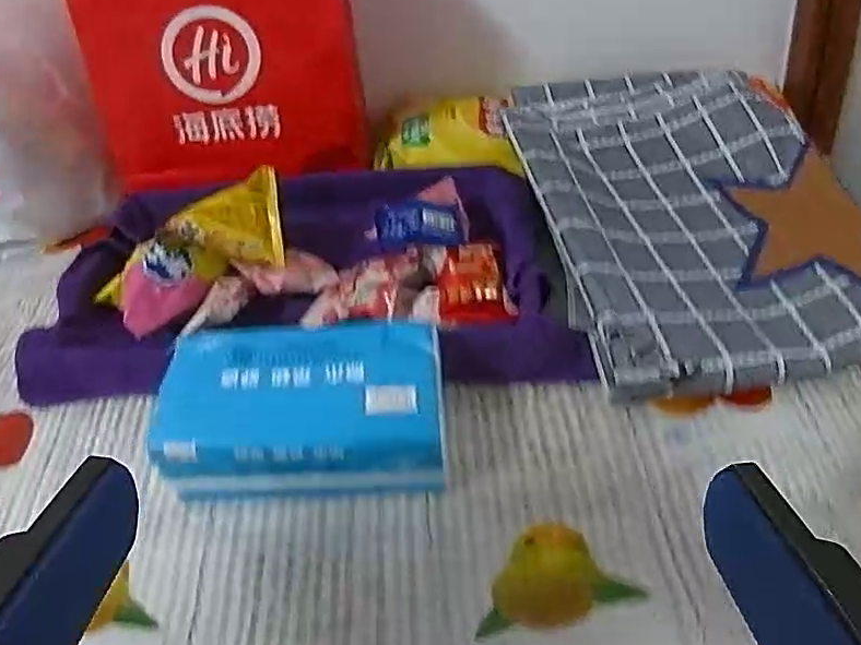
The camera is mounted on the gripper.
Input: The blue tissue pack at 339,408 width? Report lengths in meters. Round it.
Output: Looks like 0.09 m.
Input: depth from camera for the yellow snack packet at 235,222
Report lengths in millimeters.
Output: 452 mm.
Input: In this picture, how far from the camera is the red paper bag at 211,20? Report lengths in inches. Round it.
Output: Depth: 19 in.
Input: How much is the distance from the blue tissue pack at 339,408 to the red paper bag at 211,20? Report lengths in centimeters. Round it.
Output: Around 33 cm.
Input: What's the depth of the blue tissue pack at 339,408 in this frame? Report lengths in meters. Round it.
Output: It's 0.33 m away.
